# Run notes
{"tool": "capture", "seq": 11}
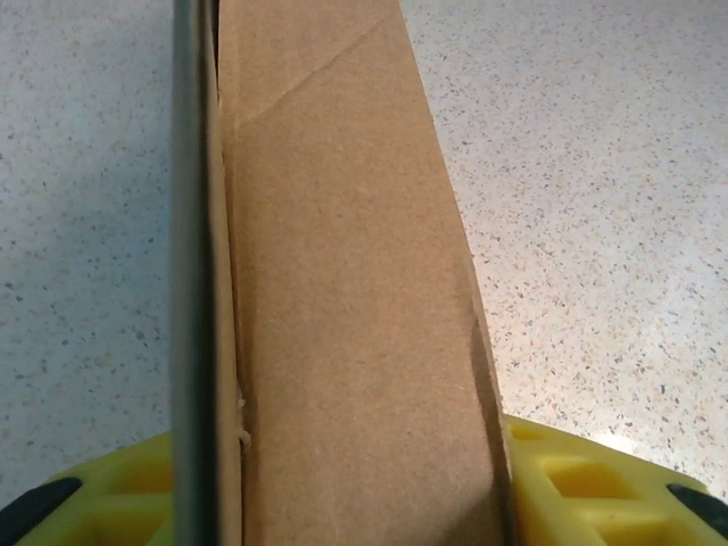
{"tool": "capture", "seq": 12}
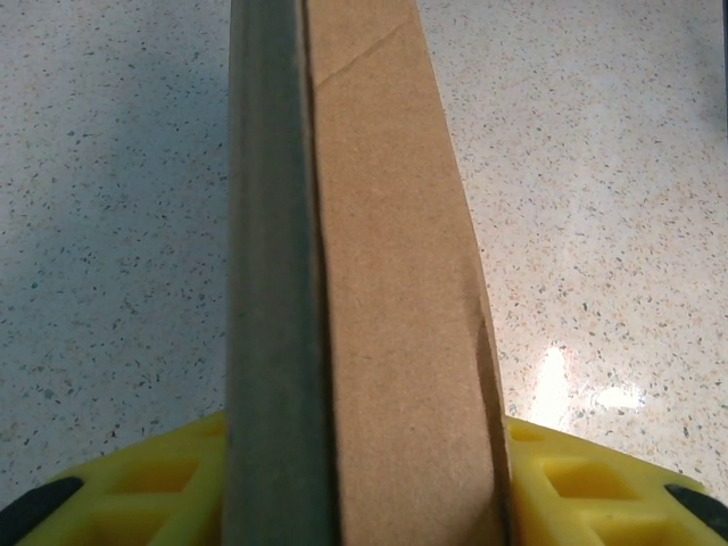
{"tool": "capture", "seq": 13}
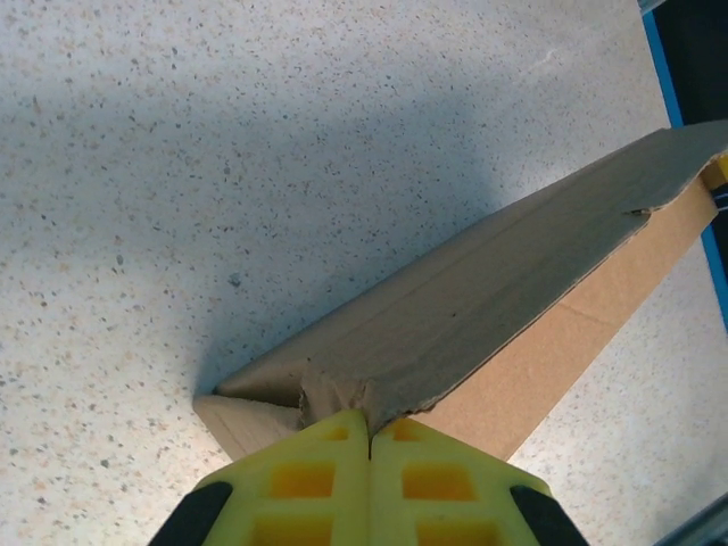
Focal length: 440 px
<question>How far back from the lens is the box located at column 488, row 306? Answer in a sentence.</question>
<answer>Along the camera's viewing axis, the box located at column 488, row 306 is 131 millimeters out.</answer>
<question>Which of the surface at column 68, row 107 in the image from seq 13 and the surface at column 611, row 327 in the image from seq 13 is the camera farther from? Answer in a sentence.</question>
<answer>Seen from the camera, of the surface at column 68, row 107 in the image from seq 13 and the surface at column 611, row 327 in the image from seq 13 the further one is the surface at column 68, row 107 in the image from seq 13.</answer>
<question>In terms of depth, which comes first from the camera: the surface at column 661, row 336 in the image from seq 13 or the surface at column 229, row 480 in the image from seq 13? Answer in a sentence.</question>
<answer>When the surface at column 661, row 336 in the image from seq 13 and the surface at column 229, row 480 in the image from seq 13 are compared by distance to the camera, the closer is the surface at column 229, row 480 in the image from seq 13.</answer>
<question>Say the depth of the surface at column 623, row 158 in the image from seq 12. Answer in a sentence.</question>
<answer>Along the camera's viewing axis, the surface at column 623, row 158 in the image from seq 12 is 338 millimeters out.</answer>
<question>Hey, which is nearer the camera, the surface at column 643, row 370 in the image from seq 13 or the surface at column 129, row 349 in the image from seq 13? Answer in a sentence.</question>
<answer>Of the surface at column 643, row 370 in the image from seq 13 and the surface at column 129, row 349 in the image from seq 13, the one in front from the camera's view is the surface at column 129, row 349 in the image from seq 13.</answer>
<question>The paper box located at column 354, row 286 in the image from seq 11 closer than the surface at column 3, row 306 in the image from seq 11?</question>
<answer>yes</answer>
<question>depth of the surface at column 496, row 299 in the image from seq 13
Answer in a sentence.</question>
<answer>Looking through the camera, the surface at column 496, row 299 in the image from seq 13 is about 134 millimeters away.</answer>
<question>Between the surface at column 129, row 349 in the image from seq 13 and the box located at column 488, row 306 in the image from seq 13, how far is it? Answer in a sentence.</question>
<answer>The Euclidean distance from the box located at column 488, row 306 in the image from seq 13 to the surface at column 129, row 349 in the image from seq 13 measures 196 millimeters.</answer>
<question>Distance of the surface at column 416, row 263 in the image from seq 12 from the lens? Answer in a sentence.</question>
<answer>In camera coordinates, the surface at column 416, row 263 in the image from seq 12 has a depth of 81 millimeters.</answer>
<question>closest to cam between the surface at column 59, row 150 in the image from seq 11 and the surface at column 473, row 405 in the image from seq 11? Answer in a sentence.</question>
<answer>Comparing the surface at column 59, row 150 in the image from seq 11 and the surface at column 473, row 405 in the image from seq 11, the smaller distance from the camera belongs to the surface at column 473, row 405 in the image from seq 11.</answer>
